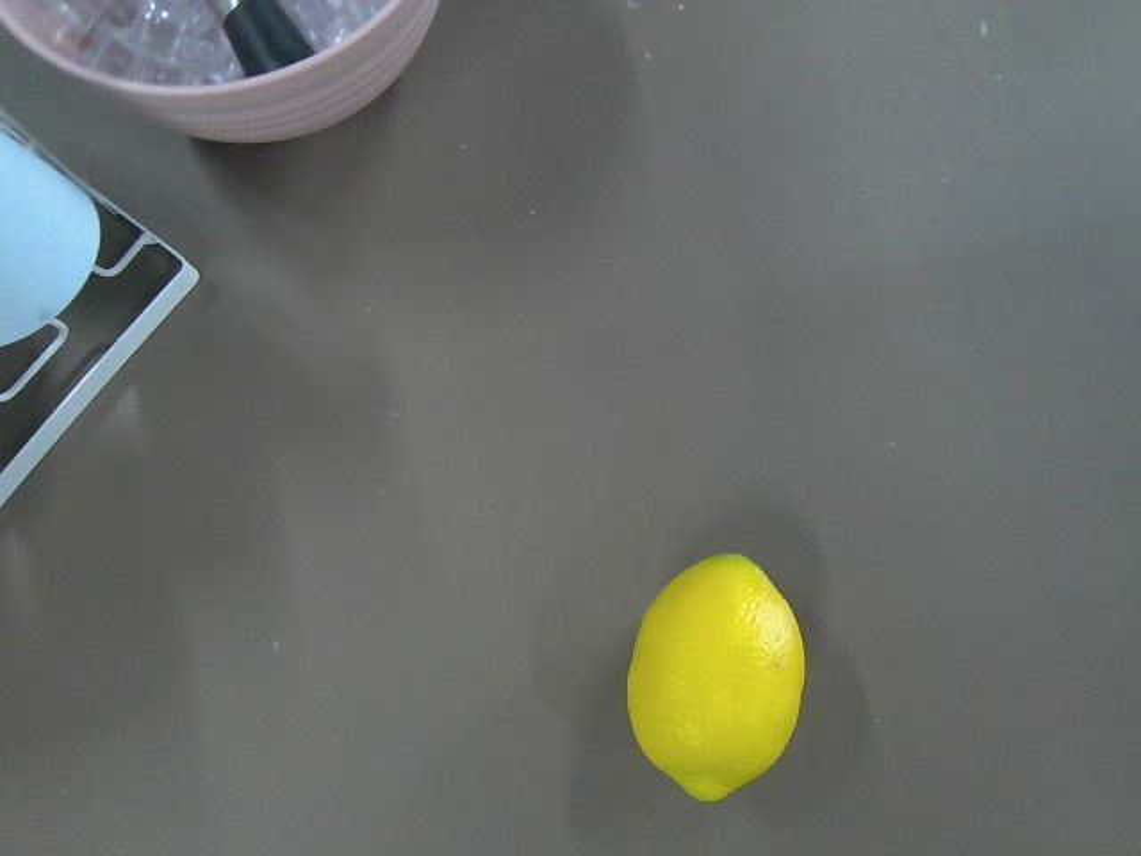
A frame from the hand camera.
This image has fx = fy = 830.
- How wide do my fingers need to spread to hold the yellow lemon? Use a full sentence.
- In reality, the yellow lemon is 7.7 centimeters wide.
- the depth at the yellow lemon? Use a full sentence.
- The z-distance from the camera to the yellow lemon is 30.3 centimeters.
